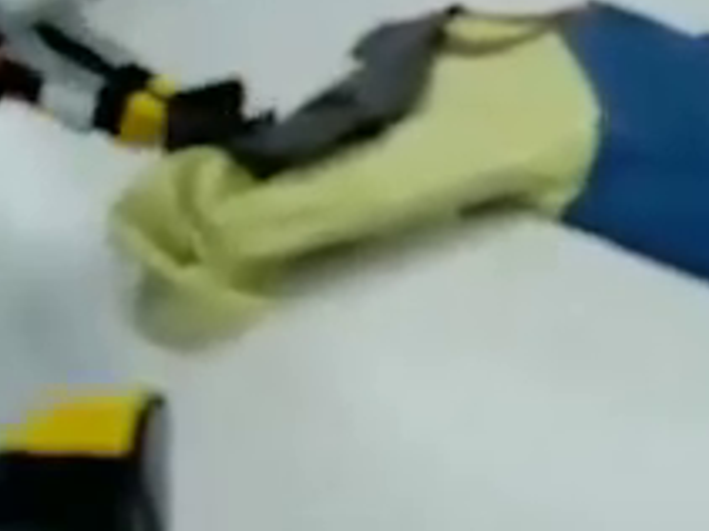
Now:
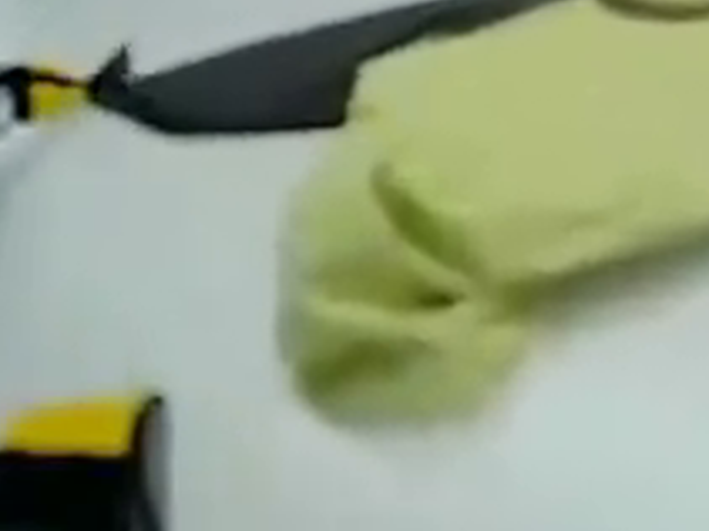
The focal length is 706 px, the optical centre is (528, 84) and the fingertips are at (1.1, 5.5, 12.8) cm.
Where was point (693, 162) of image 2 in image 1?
[406, 163]
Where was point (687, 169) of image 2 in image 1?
[395, 168]
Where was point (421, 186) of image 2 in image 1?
[207, 181]
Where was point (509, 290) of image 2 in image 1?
[243, 264]
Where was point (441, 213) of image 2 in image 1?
[206, 200]
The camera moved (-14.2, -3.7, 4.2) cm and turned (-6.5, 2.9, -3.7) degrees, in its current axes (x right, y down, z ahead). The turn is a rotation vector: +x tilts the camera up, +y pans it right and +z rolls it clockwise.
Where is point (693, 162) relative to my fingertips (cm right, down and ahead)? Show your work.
In image 1: (406, 163)
Lens distortion: small
With the camera's turn undone = (406, 163) rotated by (6.5, -2.9, 3.7) degrees = (367, 74)
Shift in x = 367 − 693 = -326 px
Pixels from centre = 367 − 528 = -161 px
Depth = (focal length × move right − pixels from centre × move ahead) / shift = (706 × (-14.2) − (-161) × 4.2) / (-326) = (-10025.2 − (-676.2)) / (-326) = -9349 / (-326) = 28.7 cm
Right of the camera = (x − centre x) × depth / focal length = (693 − 528) × 28.7 / 706 = 6.7 cm
Down from the camera = (y − centre y) × depth / focal length = (162 − 84) × 28.7 / 706 = 3.2 cm
Offset = (right, down, depth) − fingertips = (6.7, 3.2, 28.7) − (1.1, 5.5, 12.8) = (5.6, -2.3, 15.9) cm
Between the fingers? no
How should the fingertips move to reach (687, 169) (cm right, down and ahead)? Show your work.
In image 1: (395, 168)
Lens distortion: small
With the camera's turn undone = (395, 168) rotated by (6.5, -2.9, 3.7) degrees = (356, 78)
Shift in x = 356 − 687 = -331 px
Pixels from centre = 356 − 528 = -172 px
Depth = (focal length × move right − pixels from centre × move ahead) / shift = (706 × (-14.2) − (-172) × 4.2) / (-331) = (-10025.2 − (-722.4)) / (-331) = -9302.8 / (-331) = 28.1 cm
Right of the camera = (x − centre x) × depth / focal length = (687 − 528) × 28.1 / 706 = 6.3 cm
Down from the camera = (y − centre y) × depth / focal length = (169 − 84) × 28.1 / 706 = 3.4 cm
Offset = (right, down, depth) − fingertips = (6.3, 3.4, 28.1) − (1.1, 5.5, 12.8) = (5.2, -2.1, 15.3) cm
Between the fingers? no
